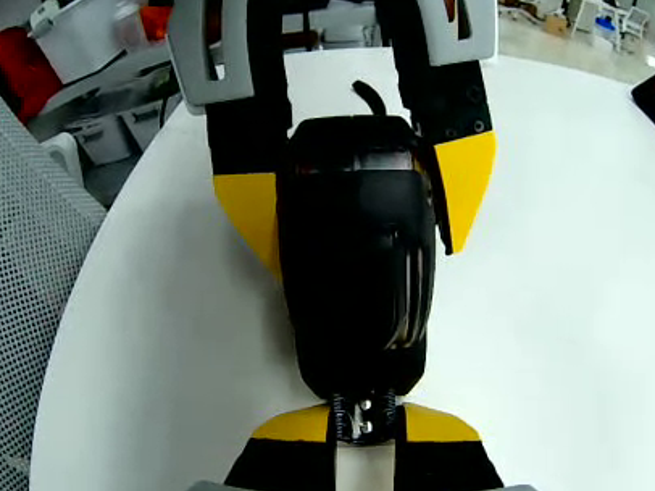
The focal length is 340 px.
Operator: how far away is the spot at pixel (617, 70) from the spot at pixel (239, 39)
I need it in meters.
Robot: 3.737 metres
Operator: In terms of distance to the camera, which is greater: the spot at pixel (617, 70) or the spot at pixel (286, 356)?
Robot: Looks like the spot at pixel (617, 70).
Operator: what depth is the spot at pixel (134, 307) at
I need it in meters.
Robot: It's about 0.175 metres away.
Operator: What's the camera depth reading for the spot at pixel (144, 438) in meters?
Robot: That's 0.127 metres.
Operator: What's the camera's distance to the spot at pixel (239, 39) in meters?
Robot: About 0.085 metres.
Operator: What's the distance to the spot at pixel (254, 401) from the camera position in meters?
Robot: The depth is 0.138 metres.
